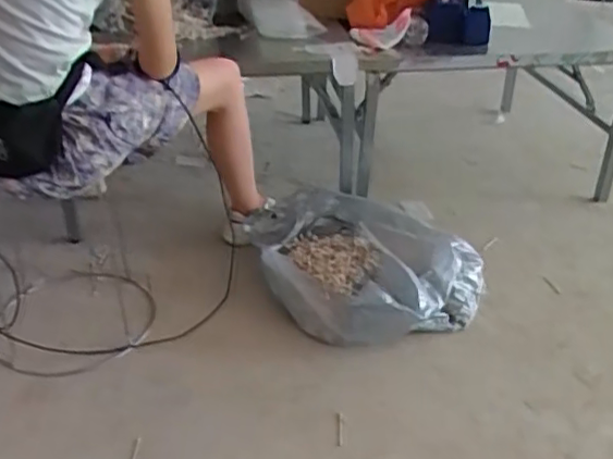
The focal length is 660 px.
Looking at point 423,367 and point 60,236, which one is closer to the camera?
point 423,367

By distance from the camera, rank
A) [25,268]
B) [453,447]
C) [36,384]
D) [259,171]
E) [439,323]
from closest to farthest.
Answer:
[453,447] → [36,384] → [439,323] → [25,268] → [259,171]

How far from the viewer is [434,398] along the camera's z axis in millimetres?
1283

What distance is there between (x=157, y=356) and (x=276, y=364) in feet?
0.81

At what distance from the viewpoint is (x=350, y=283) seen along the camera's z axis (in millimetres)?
1486

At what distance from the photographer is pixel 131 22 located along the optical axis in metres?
1.66

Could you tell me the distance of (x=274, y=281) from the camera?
155.4 cm

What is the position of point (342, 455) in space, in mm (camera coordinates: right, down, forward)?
(64, 402, 1180)

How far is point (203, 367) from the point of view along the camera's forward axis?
4.418ft

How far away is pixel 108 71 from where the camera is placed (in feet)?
3.89

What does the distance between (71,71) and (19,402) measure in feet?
2.14

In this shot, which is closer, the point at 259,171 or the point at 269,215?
the point at 269,215

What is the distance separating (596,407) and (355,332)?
48.7 cm

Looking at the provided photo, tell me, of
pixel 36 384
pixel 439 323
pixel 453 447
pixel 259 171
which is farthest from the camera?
pixel 259 171

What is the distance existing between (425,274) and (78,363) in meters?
0.75

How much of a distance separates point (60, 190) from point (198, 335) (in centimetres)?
44.1

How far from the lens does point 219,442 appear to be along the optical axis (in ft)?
3.96

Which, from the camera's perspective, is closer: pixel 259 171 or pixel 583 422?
pixel 583 422

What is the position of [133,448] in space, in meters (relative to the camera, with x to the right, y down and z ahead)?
(-0.309, 0.392, 1.185)

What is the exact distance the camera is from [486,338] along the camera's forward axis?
56.73 inches

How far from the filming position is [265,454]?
3.877 ft

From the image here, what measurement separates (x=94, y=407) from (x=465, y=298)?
2.655 ft

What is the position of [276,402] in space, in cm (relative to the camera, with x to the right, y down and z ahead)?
(-5.9, 33.4, 127.8)
